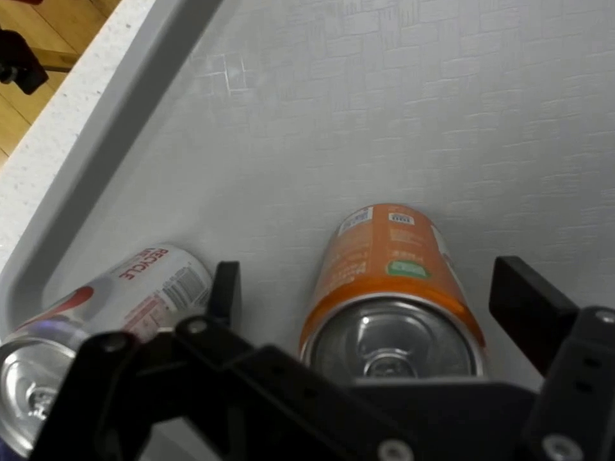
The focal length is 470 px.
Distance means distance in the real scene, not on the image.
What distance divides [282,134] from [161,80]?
6.5cm

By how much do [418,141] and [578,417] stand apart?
0.526 feet

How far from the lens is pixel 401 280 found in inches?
5.51

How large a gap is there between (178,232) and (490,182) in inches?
6.27

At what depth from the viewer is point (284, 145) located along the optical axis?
23.0cm

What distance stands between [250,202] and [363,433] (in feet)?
0.585

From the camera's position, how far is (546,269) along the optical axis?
9.01 inches

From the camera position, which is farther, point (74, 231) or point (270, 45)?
point (74, 231)

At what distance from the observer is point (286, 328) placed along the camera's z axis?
0.847ft

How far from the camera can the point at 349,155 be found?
0.227 meters

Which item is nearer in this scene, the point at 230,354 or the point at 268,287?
the point at 230,354

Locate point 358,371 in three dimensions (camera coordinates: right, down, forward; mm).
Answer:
(15, 42, 143)

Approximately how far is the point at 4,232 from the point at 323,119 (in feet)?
0.665

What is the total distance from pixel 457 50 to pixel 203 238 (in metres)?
0.153

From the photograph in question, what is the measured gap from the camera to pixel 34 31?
110.8 cm

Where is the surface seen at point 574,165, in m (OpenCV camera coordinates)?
(0.117, -0.029, 0.214)

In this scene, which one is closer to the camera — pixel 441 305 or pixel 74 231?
pixel 441 305

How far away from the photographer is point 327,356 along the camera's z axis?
143mm

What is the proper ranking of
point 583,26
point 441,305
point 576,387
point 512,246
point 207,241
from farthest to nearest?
1. point 207,241
2. point 512,246
3. point 583,26
4. point 441,305
5. point 576,387

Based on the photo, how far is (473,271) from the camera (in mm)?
234

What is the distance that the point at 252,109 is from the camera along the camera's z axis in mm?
227

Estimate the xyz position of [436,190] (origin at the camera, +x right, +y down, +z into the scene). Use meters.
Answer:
(0.061, -0.019, 0.226)

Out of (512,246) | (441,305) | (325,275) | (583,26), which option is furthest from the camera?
(512,246)
